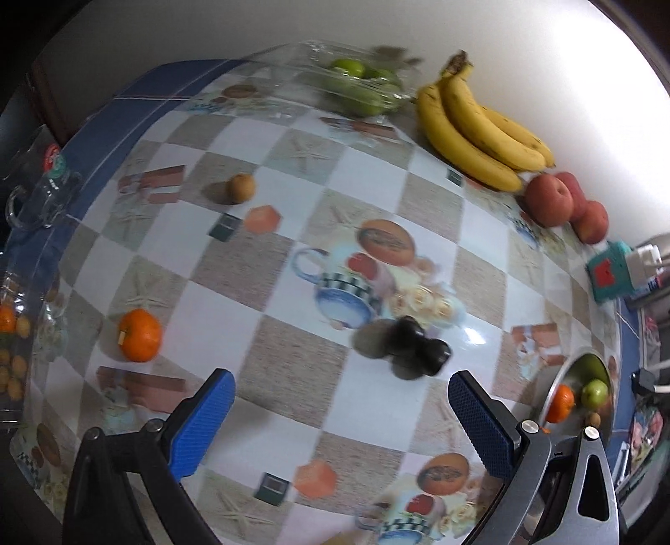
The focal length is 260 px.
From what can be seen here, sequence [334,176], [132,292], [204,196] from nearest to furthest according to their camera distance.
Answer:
[132,292] → [204,196] → [334,176]

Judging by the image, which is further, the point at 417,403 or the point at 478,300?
the point at 478,300

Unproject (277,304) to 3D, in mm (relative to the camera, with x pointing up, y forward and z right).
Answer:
(-6, 181, -44)

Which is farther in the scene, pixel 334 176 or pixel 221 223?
pixel 334 176

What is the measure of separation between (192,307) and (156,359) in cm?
5.0

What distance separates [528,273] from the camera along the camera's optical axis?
232 mm

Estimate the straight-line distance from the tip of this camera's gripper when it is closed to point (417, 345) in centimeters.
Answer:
6.5

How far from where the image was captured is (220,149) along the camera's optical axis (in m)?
0.211

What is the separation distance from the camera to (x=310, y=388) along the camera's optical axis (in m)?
0.168

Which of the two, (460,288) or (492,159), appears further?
(492,159)

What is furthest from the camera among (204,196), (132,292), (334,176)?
(334,176)

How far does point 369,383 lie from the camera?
17.5 centimetres

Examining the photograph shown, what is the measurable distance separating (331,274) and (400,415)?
0.118 meters

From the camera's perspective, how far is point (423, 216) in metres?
0.225

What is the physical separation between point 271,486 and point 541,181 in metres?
0.427

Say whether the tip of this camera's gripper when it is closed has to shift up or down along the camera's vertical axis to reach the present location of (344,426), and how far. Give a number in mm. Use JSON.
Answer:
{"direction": "down", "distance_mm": 56}

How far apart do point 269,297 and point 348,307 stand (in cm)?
5.8

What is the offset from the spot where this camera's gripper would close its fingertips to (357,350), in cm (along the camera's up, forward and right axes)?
(-0.5, 5.1, 1.3)

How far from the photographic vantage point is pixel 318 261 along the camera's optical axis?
196 mm

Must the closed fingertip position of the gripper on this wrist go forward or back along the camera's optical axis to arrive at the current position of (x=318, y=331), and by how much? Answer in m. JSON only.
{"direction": "forward", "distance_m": 0.050}

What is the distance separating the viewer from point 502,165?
9.27 inches

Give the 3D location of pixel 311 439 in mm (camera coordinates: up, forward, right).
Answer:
(-99, 156, -19)

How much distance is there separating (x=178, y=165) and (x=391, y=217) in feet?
0.723

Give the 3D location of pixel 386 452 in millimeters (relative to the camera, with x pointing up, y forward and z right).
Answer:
(-115, 161, 34)

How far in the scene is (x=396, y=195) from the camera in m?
0.227

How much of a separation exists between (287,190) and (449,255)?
6.15 inches

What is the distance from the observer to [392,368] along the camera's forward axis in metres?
0.181
